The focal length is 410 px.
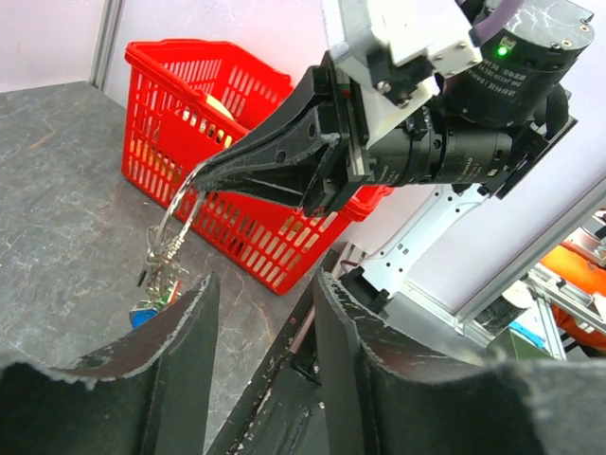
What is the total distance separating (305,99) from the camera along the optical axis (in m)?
0.236

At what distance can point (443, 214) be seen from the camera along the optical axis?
56.2 centimetres

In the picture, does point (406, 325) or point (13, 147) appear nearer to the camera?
point (13, 147)

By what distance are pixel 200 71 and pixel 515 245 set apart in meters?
0.709

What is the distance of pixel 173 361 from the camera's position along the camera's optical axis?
0.074 meters

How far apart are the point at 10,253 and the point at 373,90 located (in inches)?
21.14

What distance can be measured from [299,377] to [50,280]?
370mm

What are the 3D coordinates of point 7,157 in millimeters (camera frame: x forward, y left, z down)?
(633, 487, -115)

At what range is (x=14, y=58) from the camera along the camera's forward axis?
2.459 feet

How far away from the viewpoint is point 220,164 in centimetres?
28.4

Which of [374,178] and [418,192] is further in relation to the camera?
[418,192]

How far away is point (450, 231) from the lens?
86.1 cm

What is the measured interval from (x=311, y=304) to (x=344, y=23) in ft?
1.936

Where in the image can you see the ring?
(181, 204)

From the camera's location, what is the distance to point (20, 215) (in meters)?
0.563

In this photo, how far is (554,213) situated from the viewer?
0.785m

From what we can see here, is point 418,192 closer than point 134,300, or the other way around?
point 134,300

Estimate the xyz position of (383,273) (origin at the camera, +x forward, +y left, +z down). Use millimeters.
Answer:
(589, -113, 65)
